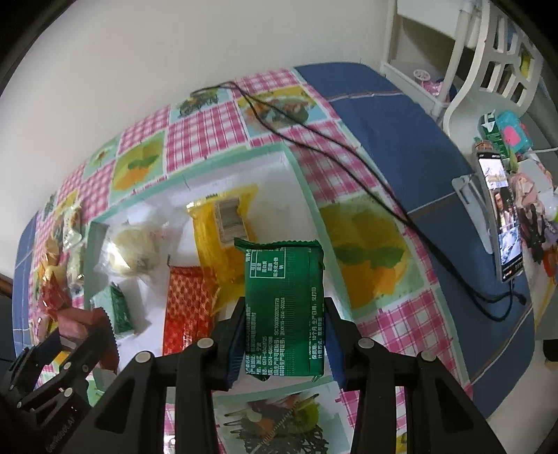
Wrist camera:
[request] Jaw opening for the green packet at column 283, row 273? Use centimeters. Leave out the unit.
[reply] 3.8
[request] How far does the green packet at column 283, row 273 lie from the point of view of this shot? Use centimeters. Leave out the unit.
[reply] 10.9
